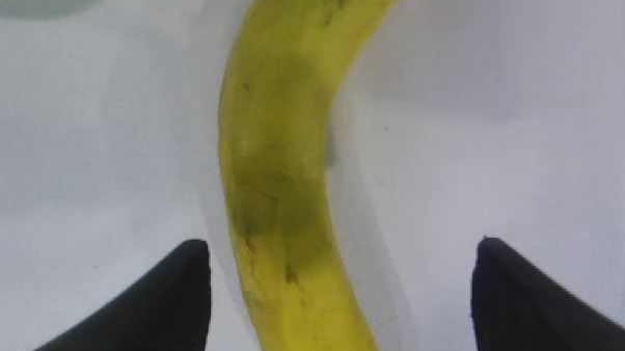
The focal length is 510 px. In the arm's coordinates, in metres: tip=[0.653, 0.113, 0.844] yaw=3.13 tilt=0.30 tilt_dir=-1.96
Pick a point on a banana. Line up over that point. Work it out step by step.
Banana: pixel (307, 25)
Spot straight below the gripper: (329, 242)
Error right in the picture: about -0.007 m
Error up in the picture: about 0.061 m
Picture right, in the arm's axes = (cos(yaw), sin(yaw)) = (cos(3.13), sin(3.13)) = (-1.000, 0.012)
Picture up, in the arm's axes = (-sin(yaw), cos(yaw)) = (-0.012, -1.000)
Move = error right * picture right + error up * picture up = -0.007 * (-1.000, 0.012) + 0.061 * (-0.012, -1.000) = (0.006, -0.061) m
New position = tip + move = (0.653, 0.113) + (0.006, -0.061) = (0.659, 0.052) m
Length of the move = sqrt(0.006^2 + (-0.061)^2) = 0.061 m
Lined up before the move (within 0.02 m)? 0.061 >= 0.02, so no
